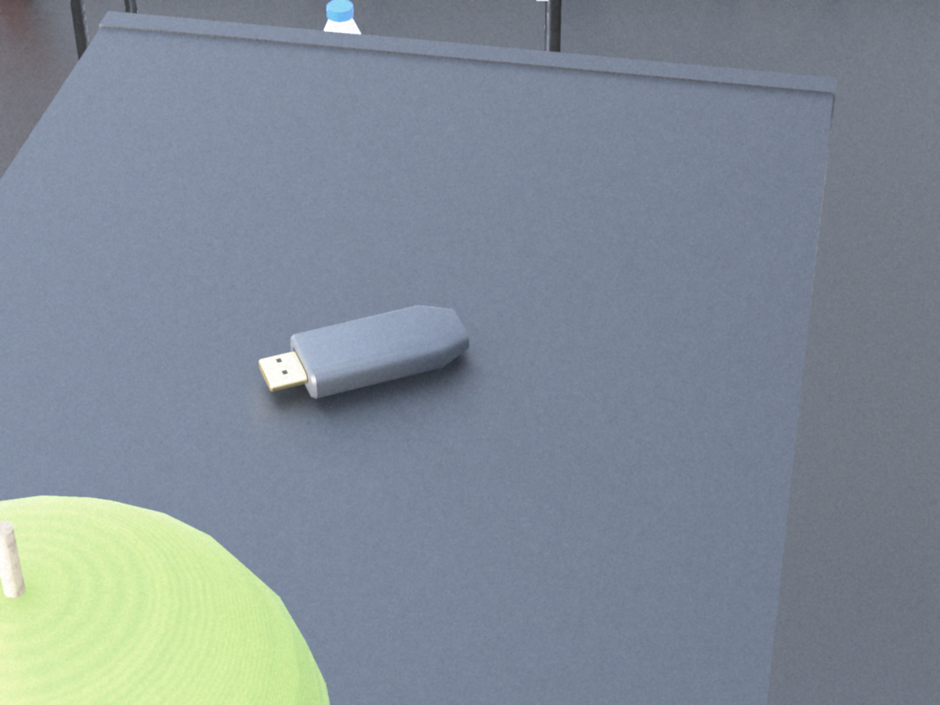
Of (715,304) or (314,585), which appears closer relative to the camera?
(314,585)

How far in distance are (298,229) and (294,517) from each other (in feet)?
0.278

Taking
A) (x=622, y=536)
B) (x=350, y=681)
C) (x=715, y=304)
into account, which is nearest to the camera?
(x=350, y=681)

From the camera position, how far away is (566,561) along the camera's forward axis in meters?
0.345

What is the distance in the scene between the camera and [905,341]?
2.553m

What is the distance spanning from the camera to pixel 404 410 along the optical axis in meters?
0.375

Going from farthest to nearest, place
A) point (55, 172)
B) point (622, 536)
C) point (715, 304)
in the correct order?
point (55, 172) > point (715, 304) > point (622, 536)

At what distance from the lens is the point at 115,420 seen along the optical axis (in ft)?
1.226

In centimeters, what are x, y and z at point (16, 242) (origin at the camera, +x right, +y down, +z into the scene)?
(-9.1, -2.2, 41.7)

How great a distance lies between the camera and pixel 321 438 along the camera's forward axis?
36.9 centimetres

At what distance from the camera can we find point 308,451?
36.7 centimetres

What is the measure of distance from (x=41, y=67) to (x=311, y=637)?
2849 mm

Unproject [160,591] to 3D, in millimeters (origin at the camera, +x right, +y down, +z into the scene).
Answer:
(-37, 29, 250)

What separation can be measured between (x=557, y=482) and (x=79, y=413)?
0.287 ft

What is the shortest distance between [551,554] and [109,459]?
81mm

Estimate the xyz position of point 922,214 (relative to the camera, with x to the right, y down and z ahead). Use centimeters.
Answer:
(60.1, -18.4, 276.4)

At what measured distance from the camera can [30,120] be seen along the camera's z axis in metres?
2.963

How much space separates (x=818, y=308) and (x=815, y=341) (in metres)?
0.067

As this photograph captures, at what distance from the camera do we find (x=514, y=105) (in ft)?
1.495

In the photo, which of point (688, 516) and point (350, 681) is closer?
point (350, 681)

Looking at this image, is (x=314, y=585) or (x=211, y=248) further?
(x=211, y=248)

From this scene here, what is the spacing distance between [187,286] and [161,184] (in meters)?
0.037

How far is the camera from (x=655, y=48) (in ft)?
10.185
